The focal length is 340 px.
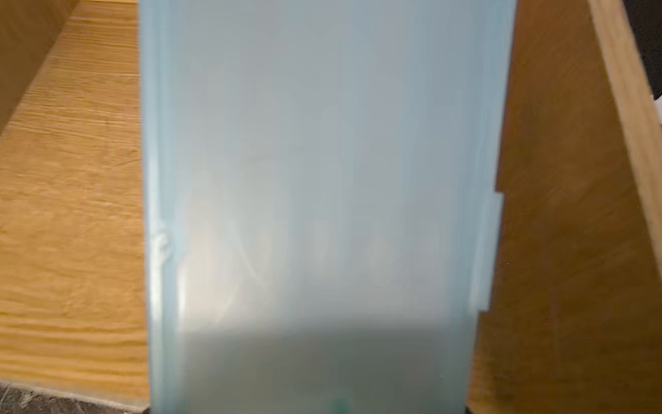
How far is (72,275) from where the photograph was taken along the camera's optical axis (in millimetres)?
170

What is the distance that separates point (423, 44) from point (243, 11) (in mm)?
35

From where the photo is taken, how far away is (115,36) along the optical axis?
0.797 feet

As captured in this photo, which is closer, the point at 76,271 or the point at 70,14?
the point at 76,271

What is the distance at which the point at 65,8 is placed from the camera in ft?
0.794

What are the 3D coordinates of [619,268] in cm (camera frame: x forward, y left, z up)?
(10.5, -8.1, -1.7)

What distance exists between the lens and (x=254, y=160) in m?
0.066

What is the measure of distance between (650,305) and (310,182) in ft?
0.305

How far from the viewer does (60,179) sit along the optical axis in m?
0.194

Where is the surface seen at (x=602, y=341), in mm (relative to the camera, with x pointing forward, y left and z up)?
(107, -79, -37)

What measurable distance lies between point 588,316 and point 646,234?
0.098 feet

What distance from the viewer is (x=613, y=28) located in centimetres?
12.5

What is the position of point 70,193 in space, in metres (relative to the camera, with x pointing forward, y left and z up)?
(0.190, 0.156, 0.007)

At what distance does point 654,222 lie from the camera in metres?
0.097

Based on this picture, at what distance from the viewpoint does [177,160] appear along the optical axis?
63mm

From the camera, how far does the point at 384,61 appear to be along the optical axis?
6.9 centimetres

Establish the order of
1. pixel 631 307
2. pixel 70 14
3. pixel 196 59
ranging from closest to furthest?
pixel 196 59
pixel 631 307
pixel 70 14

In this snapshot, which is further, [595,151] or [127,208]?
[127,208]

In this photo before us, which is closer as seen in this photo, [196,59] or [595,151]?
[196,59]

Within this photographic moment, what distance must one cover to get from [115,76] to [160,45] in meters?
0.211

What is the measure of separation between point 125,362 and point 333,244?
0.146 meters

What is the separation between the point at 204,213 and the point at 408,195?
0.040 meters

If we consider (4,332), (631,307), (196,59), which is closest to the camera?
(196,59)
